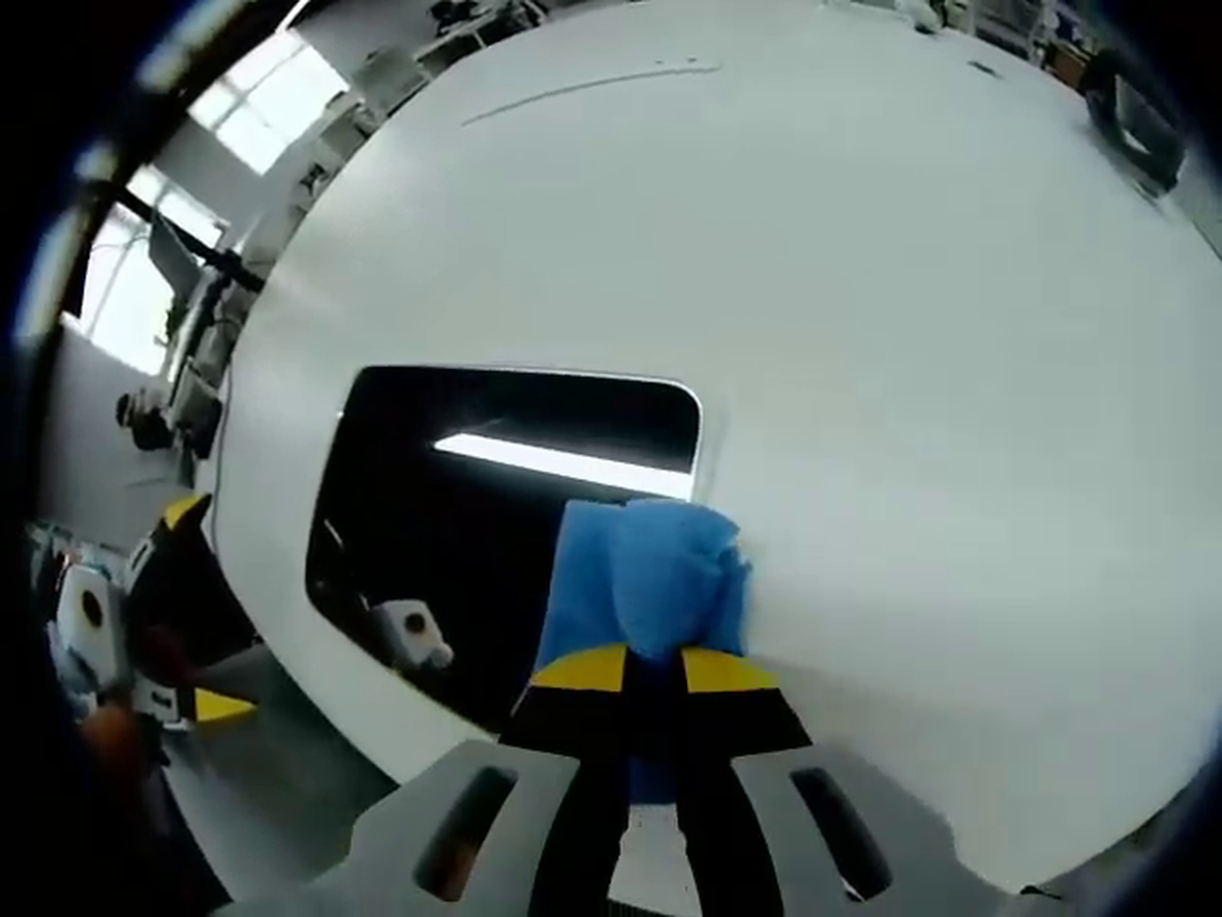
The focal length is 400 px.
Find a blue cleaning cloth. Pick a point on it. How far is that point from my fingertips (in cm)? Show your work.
Where the fingertips would meet: pixel (667, 629), depth ≈ 12.8 cm
Blue cleaning cloth: pixel (646, 572), depth ≈ 10.7 cm
Ahead = object depth - fingertip depth = 10.7 - 12.8 = -2.1 cm
Right of the fingertips ≈ -0.8 cm
Down from the fingertips ≈ -2.6 cm
Straight-line distance = sqrt(ahead^2 + right^2 + down^2) = sqrt((-2.1)^2 + (-0.8)^2 + (-2.6)^2) = 3.4 cm
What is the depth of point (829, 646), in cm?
12.0
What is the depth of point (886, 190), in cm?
15.4
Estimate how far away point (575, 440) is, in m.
0.16
